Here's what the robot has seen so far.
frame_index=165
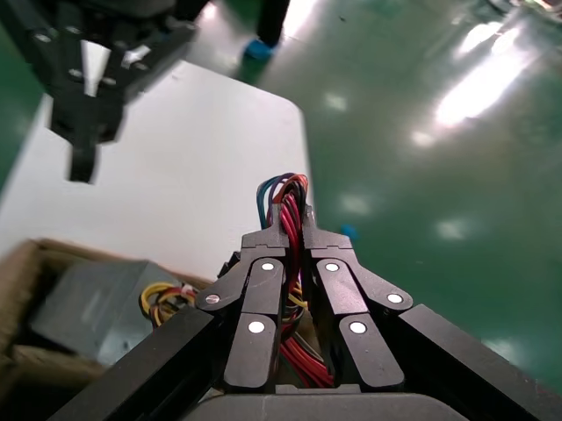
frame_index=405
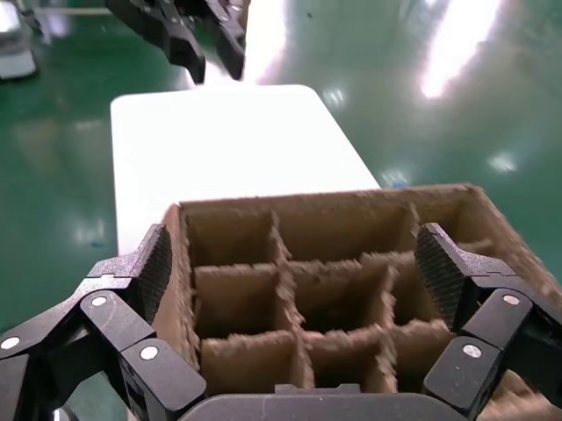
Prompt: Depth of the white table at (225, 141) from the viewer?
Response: Approx. 0.94m.

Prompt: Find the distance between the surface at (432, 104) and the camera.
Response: Approx. 2.68m.

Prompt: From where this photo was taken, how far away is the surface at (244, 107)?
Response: Approx. 1.04m.

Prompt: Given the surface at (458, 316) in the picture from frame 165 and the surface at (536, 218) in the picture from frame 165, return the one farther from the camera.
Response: The surface at (536, 218) in the picture from frame 165.

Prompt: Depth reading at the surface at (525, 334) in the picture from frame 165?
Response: Approx. 2.31m.

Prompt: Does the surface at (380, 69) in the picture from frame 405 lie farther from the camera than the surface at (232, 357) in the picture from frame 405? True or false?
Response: True.

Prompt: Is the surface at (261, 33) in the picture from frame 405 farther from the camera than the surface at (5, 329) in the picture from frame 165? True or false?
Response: True.

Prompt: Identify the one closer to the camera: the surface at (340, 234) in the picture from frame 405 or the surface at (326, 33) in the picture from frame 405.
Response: The surface at (340, 234) in the picture from frame 405.

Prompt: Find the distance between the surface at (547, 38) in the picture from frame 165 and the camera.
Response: Approx. 6.08m.

